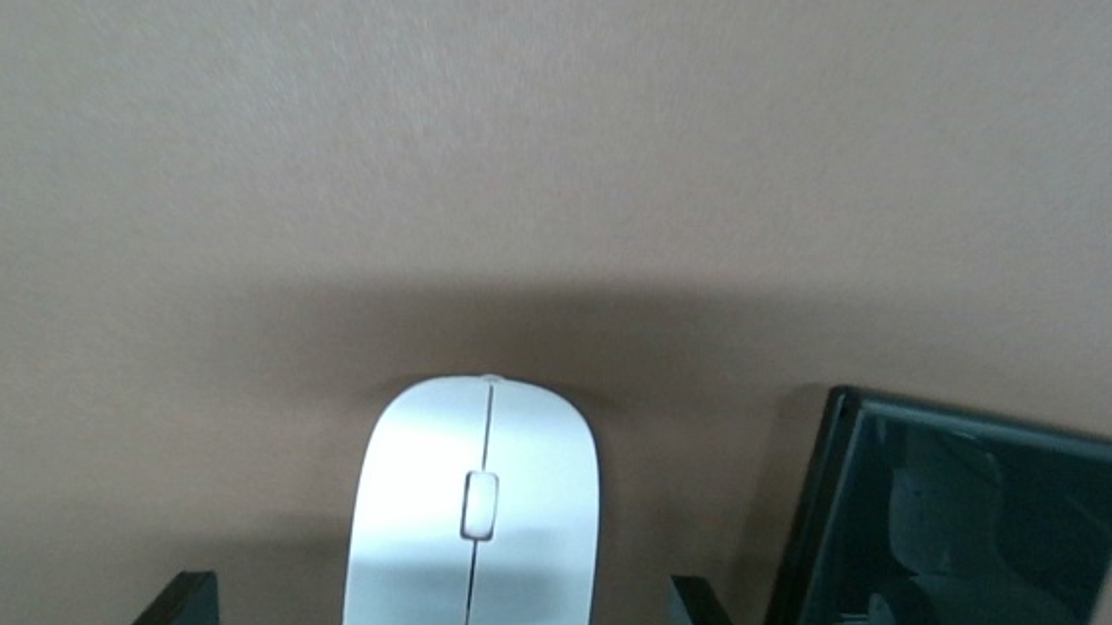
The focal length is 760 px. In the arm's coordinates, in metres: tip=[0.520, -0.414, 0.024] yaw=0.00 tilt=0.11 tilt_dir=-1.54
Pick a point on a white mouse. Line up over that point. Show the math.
White mouse: at (474, 602)
Spot straight below the gripper: (447, 563)
Offset right in the picture ≈ 0.006 m
Offset up in the picture ≈ -0.010 m
Picture right, in the arm's axes = (cos(yaw), sin(yaw)) = (cos(0.00), sin(0.00)) = (1.000, 0.000)
Picture up, in the arm's axes = (-sin(yaw), cos(yaw)) = (0.000, 1.000)
Move = offset right · picture right + offset up · picture up = 0.006 · (1.000, 0.000) + (-0.010) · (0.000, 1.000) = (0.006, -0.010) m
Target = tip + move = (0.520, -0.414) + (0.006, -0.010) = (0.526, -0.424) m
Length of the move = √(0.006² + (-0.010)²) = 0.012 m
Already lined up (within 0.02 m)? 0.012 < 0.02, so yes
